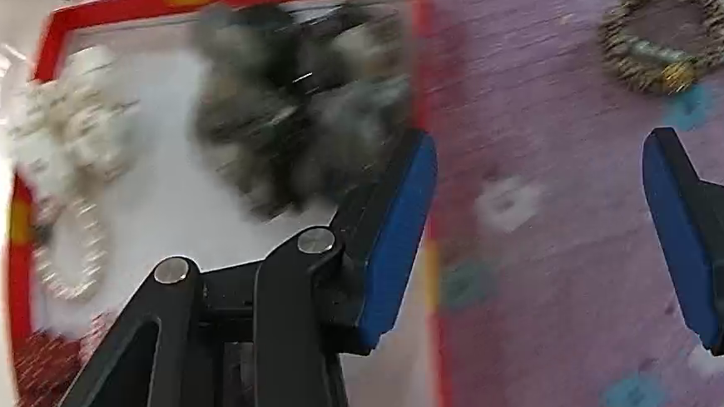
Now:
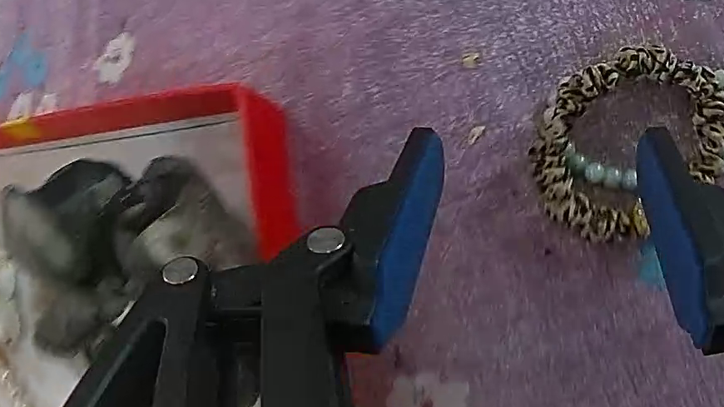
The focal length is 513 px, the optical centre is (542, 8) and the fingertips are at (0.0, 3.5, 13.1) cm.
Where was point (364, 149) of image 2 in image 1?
[491, 23]
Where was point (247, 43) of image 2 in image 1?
out of view
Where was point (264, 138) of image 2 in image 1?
[427, 2]
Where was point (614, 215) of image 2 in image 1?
[653, 75]
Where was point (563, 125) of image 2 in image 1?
[621, 20]
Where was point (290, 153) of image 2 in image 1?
[435, 23]
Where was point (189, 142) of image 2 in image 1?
[363, 3]
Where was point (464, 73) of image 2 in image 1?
out of view
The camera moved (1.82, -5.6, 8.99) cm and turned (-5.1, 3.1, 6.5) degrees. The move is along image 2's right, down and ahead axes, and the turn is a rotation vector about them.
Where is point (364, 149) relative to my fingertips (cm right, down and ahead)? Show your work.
In image 1: (491, 23)
Lens distortion: large, but it mostly cancels out here
Corrected for the turn = (491, 23) rotated by (5.1, -3.1, -6.5) degrees = (462, -15)
Disparity in y = -15 - 149 = -164 px
Pixels from centre = -15 - 8 = -23 px
Depth = (focal length · move down - pixels from centre · move ahead) / disparity = (513 · (-5.6) - (-23) · 8.99) / (-164) = (-2872.8 - (-206.77)) / (-164) = -2666.03 / (-164) = 16.3 cm
Right of the camera ≈ -6.0 cm
Down from the camera ≈ 4.8 cm
From the fingertips = (right, down, depth) - fingertips = (-6.0, 4.8, 16.3) - (0.0, 3.5, 13.1) = (-6.0, 1.3, 3.2) cm
Between the fingers? no
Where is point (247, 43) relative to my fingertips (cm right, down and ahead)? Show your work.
In image 1: out of view, so can't triangulate
Depth ≈ 17.1 cm
Right of the camera ≈ -11.2 cm
Down from the camera ≈ 1.3 cm
From the fingertips = (right, down, depth) - fingertips = (-11.2, 1.3, 17.1) - (0.0, 3.5, 13.1) = (-11.2, -2.2, 4.0) cm
Between the fingers? no
